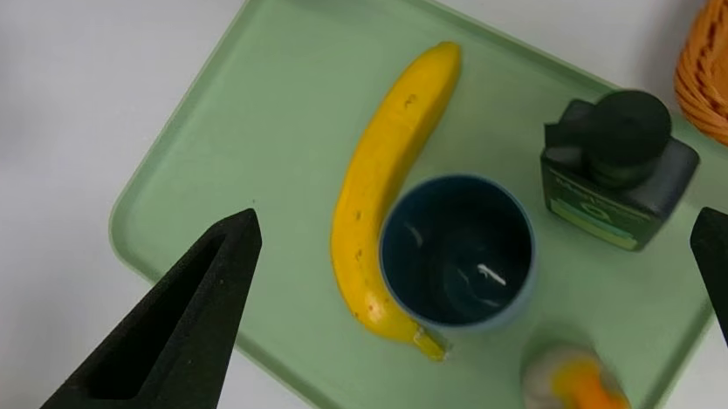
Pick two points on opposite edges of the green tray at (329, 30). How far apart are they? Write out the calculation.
Real size ≈ 38.3 cm
Edge pixels: (198, 77), (672, 382)
Size in the image = √((672 - 198)² + (382 - 77)²) = 564 px
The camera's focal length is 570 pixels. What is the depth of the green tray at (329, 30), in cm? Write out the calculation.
Depth = focal length · real size / size in the image = 570 · 38.3 / 564 = 38.7 cm
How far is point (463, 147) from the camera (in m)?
0.372
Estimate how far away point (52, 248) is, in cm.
43.0
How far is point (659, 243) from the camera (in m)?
0.336
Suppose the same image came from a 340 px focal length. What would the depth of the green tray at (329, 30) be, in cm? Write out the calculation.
Depth = focal length · real size / size in the image = 340 · 38.3 / 564 = 23.1 cm
